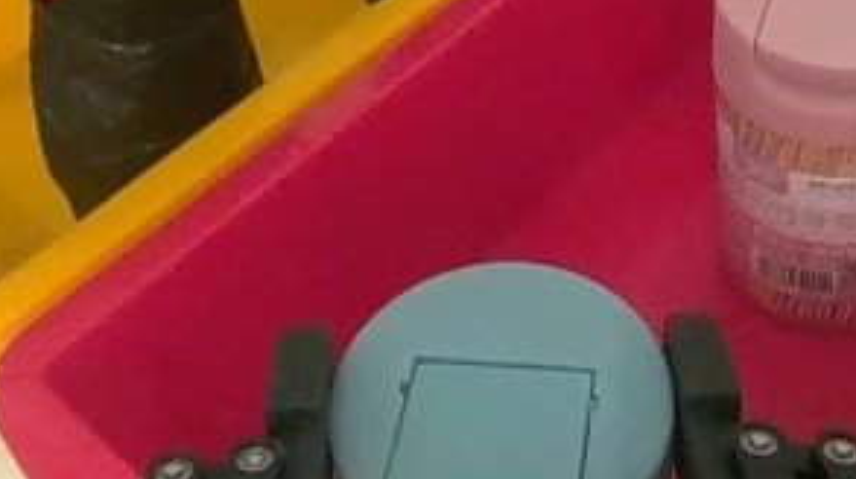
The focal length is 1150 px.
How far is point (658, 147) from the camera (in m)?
0.299
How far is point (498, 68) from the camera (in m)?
0.258
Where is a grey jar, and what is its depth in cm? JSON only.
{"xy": [503, 439], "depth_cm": 15.0}
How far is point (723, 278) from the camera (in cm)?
26.8
